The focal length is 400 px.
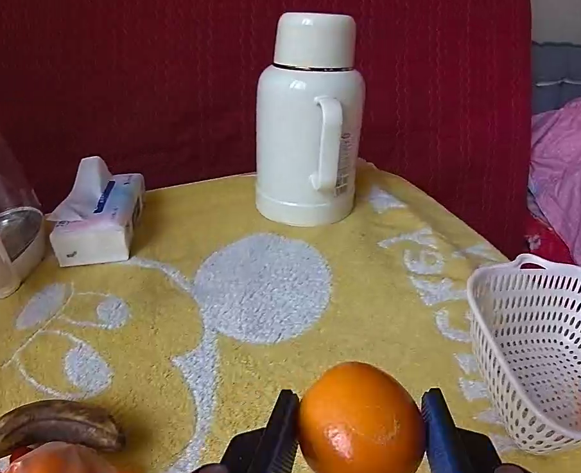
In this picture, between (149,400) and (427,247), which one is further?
(427,247)

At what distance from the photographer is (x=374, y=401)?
0.10 metres

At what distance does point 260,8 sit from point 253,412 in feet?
2.94

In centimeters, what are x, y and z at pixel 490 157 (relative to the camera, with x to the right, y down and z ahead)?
(58.9, -25.7, 107.4)

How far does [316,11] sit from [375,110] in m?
0.30

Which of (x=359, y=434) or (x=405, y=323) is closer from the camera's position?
(x=359, y=434)

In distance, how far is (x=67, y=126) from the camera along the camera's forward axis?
32.50 inches

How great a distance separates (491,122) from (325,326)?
1006 mm

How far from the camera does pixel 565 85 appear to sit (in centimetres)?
126.4

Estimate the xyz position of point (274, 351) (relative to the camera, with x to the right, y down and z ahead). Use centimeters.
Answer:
(-1.4, 9.0, 30.3)

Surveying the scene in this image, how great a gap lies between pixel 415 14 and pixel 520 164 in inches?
22.99

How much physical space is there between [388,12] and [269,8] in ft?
1.00

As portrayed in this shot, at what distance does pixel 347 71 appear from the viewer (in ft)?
1.32

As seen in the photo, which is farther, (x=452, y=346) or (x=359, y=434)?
(x=452, y=346)

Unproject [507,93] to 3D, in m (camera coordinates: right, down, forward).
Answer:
(0.636, -0.467, 1.030)

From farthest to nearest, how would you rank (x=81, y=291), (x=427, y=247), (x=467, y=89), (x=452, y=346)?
(x=467, y=89), (x=427, y=247), (x=81, y=291), (x=452, y=346)

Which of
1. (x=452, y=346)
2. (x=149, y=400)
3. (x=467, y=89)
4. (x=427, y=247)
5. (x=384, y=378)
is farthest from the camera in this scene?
(x=467, y=89)

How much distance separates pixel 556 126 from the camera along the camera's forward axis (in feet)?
3.92

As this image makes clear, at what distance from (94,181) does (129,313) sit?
0.20 meters

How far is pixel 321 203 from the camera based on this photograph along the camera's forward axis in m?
0.46

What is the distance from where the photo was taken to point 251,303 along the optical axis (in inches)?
13.66

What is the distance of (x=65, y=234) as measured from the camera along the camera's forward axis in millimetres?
383

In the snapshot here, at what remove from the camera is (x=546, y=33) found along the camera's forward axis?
1217 mm
